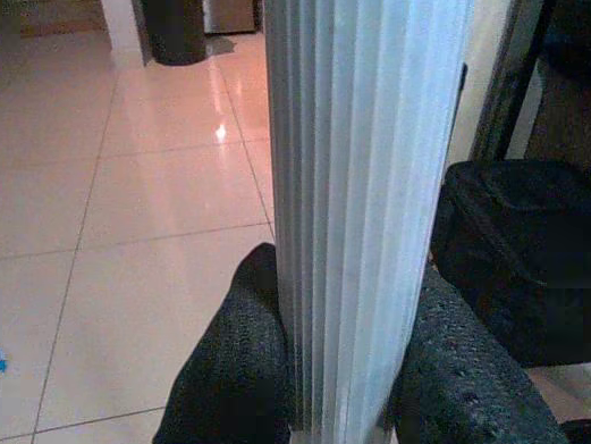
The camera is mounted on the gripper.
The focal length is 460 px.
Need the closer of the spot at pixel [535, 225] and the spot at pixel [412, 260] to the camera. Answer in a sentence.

The spot at pixel [412, 260] is nearer the lens.

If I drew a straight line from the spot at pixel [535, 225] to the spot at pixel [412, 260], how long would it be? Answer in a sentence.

My estimate is 986 mm.

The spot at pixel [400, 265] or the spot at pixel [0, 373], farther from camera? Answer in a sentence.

The spot at pixel [0, 373] is farther.

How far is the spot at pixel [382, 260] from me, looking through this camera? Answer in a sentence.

It's roughly 62 mm from the lens.

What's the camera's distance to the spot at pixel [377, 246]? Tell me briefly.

Depth: 61 mm.

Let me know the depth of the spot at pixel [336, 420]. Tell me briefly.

75 mm from the camera.

